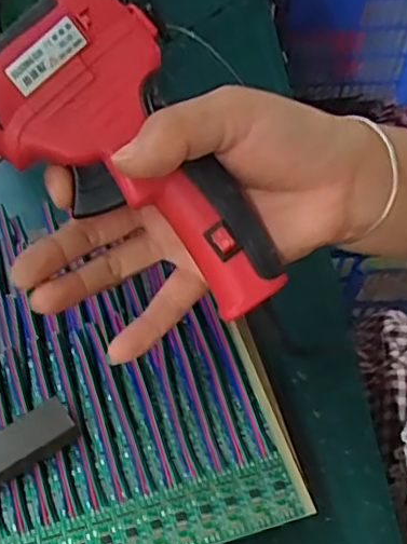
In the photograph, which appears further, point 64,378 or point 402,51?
point 402,51

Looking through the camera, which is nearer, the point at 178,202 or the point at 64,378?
the point at 178,202

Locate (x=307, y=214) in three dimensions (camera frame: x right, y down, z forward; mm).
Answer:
(45, -24, 294)

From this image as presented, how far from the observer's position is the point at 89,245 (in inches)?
11.66

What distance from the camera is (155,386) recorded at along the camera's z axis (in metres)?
0.328

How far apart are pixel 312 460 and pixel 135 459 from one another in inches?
3.82

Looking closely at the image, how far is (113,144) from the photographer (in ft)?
0.887

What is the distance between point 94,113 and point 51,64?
0.97 inches

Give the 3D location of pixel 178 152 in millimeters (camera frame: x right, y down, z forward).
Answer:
(-10, -45, 257)

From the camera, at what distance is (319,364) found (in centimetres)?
36.6

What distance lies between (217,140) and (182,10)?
32.5 centimetres

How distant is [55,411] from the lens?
0.300 metres

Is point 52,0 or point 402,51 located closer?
point 52,0

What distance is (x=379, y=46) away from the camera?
1335mm

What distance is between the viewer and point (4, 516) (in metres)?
0.288

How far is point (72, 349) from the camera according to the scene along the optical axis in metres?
0.343

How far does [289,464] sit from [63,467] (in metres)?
0.110

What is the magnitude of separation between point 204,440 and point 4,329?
12.4 cm

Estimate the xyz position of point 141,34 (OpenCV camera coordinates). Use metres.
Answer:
(-0.025, -0.093, 0.269)

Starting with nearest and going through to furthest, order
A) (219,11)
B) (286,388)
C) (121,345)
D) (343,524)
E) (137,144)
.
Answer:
(137,144)
(121,345)
(343,524)
(286,388)
(219,11)

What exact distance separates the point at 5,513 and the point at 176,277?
0.137 m

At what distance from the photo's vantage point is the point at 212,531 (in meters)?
0.285

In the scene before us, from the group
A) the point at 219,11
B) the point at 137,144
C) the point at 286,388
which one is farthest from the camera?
the point at 219,11
